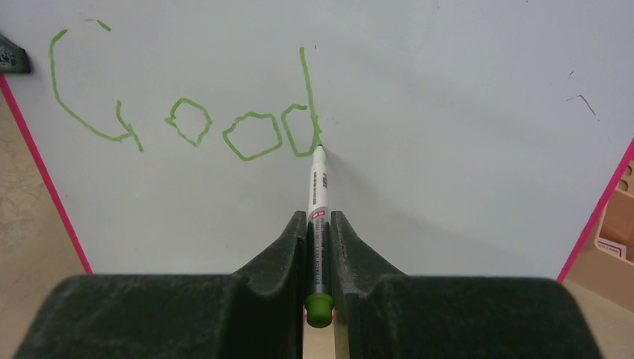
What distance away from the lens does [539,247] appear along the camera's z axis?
256mm

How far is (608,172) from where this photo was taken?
0.22 m

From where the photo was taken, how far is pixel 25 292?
1.135 ft

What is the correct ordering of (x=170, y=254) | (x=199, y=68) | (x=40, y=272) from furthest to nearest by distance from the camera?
(x=40, y=272) > (x=170, y=254) > (x=199, y=68)

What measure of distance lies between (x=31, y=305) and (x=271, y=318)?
1.420 feet

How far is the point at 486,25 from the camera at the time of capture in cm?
18.1

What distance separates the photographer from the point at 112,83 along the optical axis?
0.21 metres

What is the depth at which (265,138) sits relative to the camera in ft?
0.73

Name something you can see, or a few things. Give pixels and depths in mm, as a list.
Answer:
- white marker (319, 187): 173 mm

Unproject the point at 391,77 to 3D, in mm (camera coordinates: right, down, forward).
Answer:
(42, -66, 198)

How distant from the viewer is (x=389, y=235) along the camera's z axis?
0.26 metres

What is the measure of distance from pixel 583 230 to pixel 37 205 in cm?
55.6

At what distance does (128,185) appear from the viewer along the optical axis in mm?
243

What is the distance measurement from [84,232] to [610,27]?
15.33 inches

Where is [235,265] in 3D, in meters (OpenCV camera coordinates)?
(-0.076, 0.069, 0.279)

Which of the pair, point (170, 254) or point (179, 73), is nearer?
point (179, 73)

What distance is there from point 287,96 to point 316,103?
1.9cm

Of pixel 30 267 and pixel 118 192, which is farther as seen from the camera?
pixel 30 267
